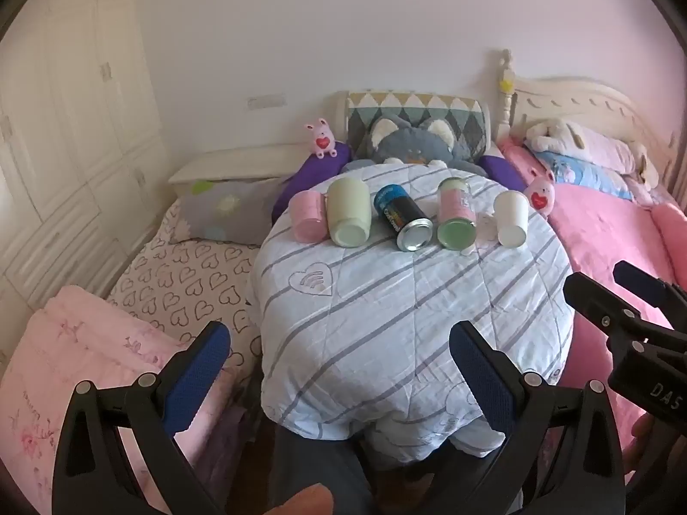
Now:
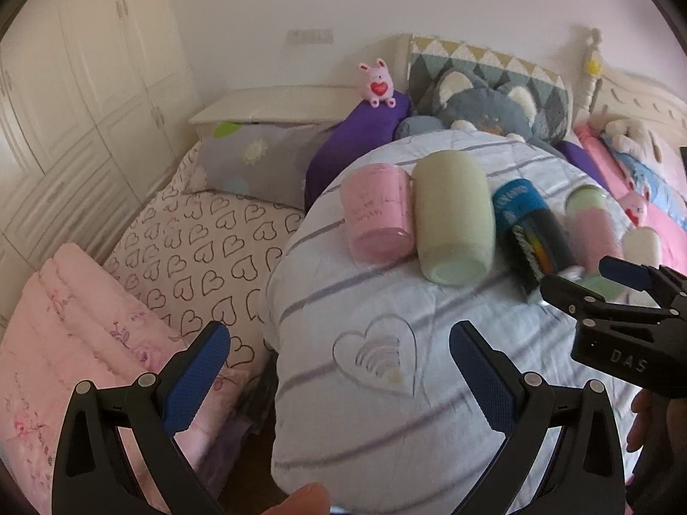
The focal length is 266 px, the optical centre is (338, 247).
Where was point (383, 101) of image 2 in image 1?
[327, 153]
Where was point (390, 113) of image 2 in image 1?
[332, 161]
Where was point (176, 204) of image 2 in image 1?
[165, 252]
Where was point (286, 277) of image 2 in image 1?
[262, 257]
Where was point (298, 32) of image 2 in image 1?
[256, 98]
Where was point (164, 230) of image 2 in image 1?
[156, 273]
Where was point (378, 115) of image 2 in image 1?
[323, 164]
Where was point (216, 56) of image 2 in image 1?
[187, 120]
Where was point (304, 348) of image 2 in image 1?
[274, 283]
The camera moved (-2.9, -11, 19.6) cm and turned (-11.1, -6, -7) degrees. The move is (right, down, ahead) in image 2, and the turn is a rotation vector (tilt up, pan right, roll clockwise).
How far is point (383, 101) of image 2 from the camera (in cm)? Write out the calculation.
In image 1: (327, 153)
Lens distortion: too large to triangulate
Estimated depth ≈ 77.2 cm
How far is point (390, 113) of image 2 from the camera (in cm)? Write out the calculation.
In image 1: (332, 161)
Lens distortion: too large to triangulate
Estimated depth ≈ 75.1 cm
